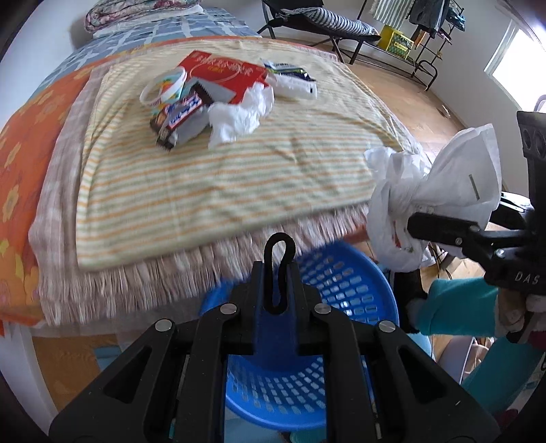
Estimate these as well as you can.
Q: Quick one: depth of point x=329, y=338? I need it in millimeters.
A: About 62 mm from the camera.
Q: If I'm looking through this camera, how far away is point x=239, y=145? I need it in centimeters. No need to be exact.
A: The camera is 22 cm from point x=239, y=145.
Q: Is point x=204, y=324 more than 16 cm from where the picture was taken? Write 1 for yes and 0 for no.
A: 0
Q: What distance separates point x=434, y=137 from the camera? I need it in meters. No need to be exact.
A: Roughly 1.13 m.
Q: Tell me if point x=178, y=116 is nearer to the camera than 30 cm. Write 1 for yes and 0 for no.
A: 1
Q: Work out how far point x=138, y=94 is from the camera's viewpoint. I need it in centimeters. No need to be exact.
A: 23 cm, roughly.
